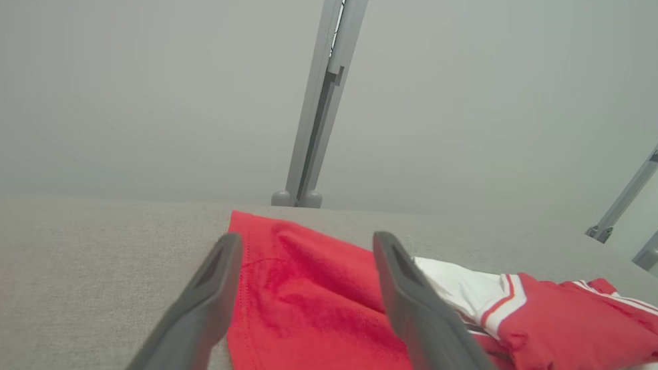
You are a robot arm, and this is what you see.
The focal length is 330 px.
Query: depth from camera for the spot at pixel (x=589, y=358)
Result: 20.5cm.
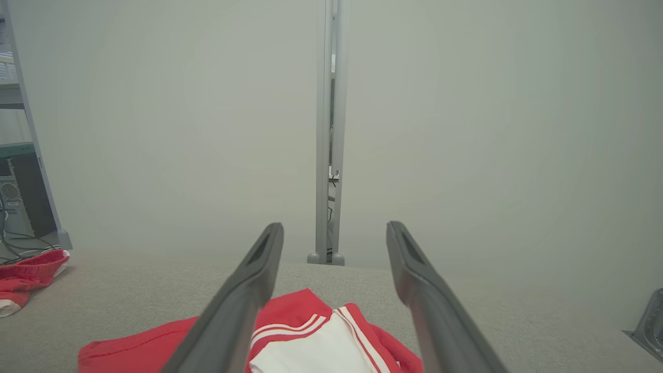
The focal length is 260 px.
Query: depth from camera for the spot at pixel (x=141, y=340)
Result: 27.5cm.
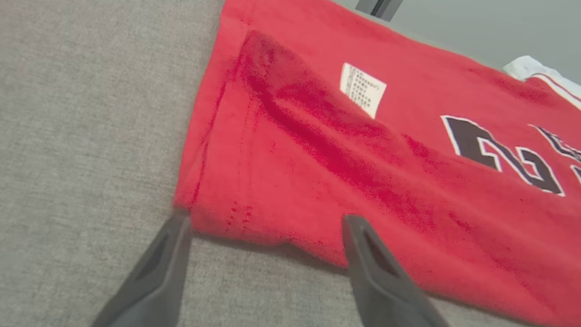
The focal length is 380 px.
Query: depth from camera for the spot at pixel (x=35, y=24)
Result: 16.4cm.
